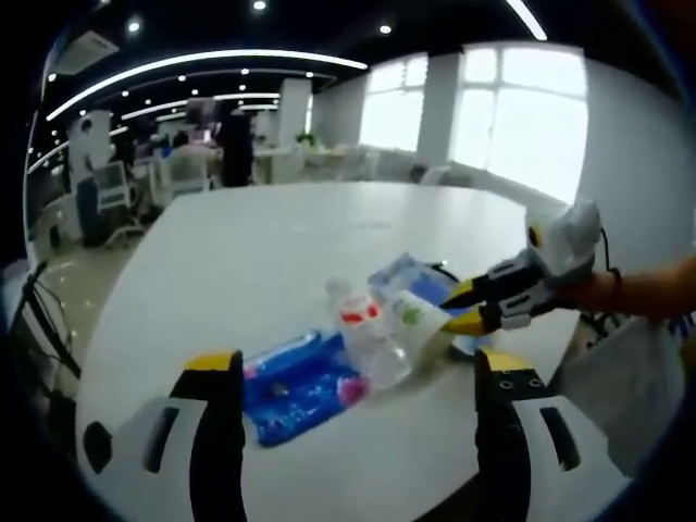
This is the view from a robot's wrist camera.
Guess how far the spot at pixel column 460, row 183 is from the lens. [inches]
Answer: 103.3 inches
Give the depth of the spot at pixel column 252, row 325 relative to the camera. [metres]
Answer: 0.281 metres
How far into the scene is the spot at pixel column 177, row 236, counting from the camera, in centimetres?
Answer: 47.9 centimetres
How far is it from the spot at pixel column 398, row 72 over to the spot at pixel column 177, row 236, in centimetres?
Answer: 426.1 centimetres
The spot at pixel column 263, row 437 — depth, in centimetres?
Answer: 14.6 centimetres
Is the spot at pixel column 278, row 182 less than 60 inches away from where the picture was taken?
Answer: No
